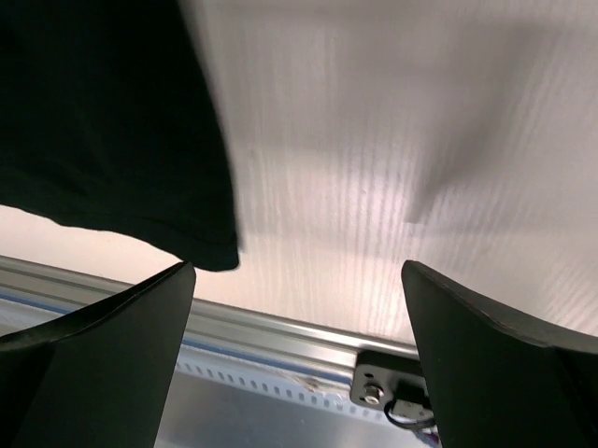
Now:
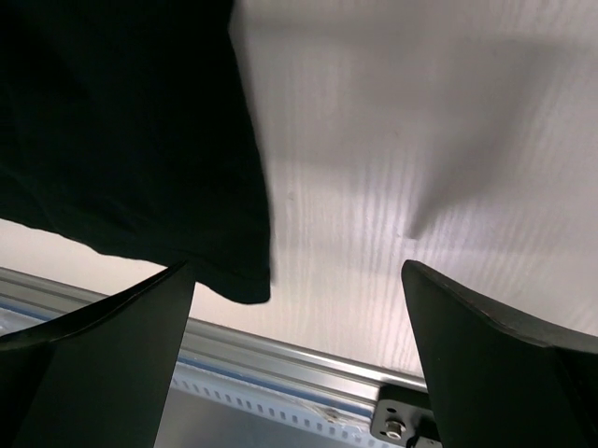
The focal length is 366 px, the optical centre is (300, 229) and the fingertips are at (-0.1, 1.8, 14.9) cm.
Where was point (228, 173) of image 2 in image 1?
[184, 130]
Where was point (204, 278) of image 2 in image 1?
[169, 246]
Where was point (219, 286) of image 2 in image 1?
[184, 253]
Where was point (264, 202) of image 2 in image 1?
[225, 161]
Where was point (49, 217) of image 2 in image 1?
[2, 188]
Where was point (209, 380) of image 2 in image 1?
[189, 355]
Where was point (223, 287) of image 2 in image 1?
[189, 255]
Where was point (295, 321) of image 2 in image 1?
[268, 288]
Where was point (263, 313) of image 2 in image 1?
[233, 280]
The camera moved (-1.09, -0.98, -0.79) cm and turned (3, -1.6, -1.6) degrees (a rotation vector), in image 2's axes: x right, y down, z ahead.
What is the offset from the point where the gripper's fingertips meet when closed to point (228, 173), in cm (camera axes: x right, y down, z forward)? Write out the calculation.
Match in image 1: (184, 130)
Lens distortion: small
Corrected for the turn = (184, 130) rotated by (-3, 1.6, 1.6) degrees = (199, 148)
Disparity in x = 199 - 228 = -29 px
Pixels from centre = 199 - 300 = -101 px
Depth = (focal length * move right - pixels from centre * move ahead) / disparity = (366 * (-1.09) - (-101) * (-0.79)) / (-29) = (-398.94 - 79.79) / (-29) = -478.73 / (-29) = 16.5 cm
Right of the camera = (x - centre x) * depth / focal length = (228 - 300) * 16.5 / 366 = -3.2 cm
Down from the camera = (y - centre y) * depth / focal length = (173 - 229) * 16.5 / 366 = -2.5 cm
Offset = (right, down, depth) - fingertips = (-3.2, -2.5, 16.5) - (-0.1, 1.8, 14.9) = (-3.1, -4.3, 1.6) cm
Between the fingers? no
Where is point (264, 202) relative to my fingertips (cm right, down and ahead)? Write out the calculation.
Match in image 1: (225, 161)
Lens distortion: small
Corrected for the turn = (225, 161) rotated by (-3, 1.6, 1.6) degrees = (238, 179)
Disparity in x = 238 - 264 = -26 px
Pixels from centre = 238 - 300 = -62 px
Depth = (focal length * move right - pixels from centre * move ahead) / disparity = (366 * (-1.09) - (-62) * (-0.79)) / (-26) = (-398.94 - 48.98) / (-26) = -447.92 / (-26) = 17.2 cm
Right of the camera = (x - centre x) * depth / focal length = (264 - 300) * 17.2 / 366 = -1.7 cm
Down from the camera = (y - centre y) * depth / focal length = (202 - 229) * 17.2 / 366 = -1.3 cm
Offset = (right, down, depth) - fingertips = (-1.7, -1.3, 17.2) - (-0.1, 1.8, 14.9) = (-1.6, -3.1, 2.3) cm
Between the fingers? no
